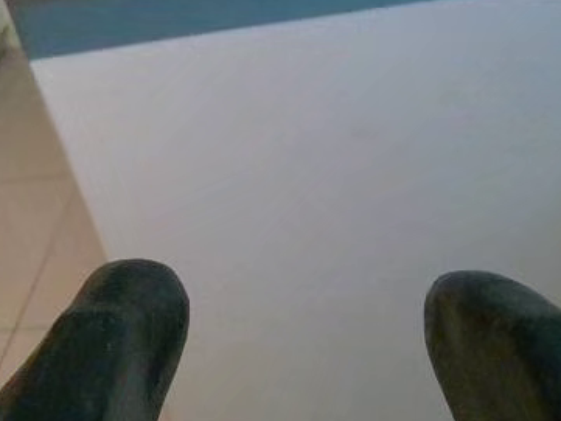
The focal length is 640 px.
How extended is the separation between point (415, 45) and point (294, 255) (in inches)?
6.83

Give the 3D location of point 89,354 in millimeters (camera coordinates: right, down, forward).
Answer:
(-21, 16, 69)

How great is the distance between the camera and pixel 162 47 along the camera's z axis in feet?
1.159

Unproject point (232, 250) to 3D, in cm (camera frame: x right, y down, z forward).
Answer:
(-3.6, 2.9, 45.5)

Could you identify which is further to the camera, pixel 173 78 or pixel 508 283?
pixel 173 78

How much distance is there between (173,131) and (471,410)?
0.324 meters

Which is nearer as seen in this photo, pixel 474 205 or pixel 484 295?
pixel 484 295

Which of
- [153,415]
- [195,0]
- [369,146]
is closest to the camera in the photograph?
[153,415]

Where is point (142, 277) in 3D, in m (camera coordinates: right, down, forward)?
(-0.021, 0.010, 0.094)

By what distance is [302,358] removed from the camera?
0.531m

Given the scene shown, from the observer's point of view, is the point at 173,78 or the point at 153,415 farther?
the point at 173,78

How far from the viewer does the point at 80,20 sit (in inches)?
13.46

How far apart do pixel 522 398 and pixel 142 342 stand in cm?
4.6

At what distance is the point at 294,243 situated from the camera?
449 millimetres

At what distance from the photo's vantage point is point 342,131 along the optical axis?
39.0 centimetres

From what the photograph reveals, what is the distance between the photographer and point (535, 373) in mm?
71

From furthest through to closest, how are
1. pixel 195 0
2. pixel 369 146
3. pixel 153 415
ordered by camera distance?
pixel 369 146, pixel 195 0, pixel 153 415

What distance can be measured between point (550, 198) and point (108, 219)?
0.300 m

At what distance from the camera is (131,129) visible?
15.36 inches

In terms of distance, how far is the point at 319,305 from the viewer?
0.489m

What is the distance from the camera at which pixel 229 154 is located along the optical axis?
40.2 centimetres

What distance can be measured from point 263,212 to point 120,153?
0.338 ft
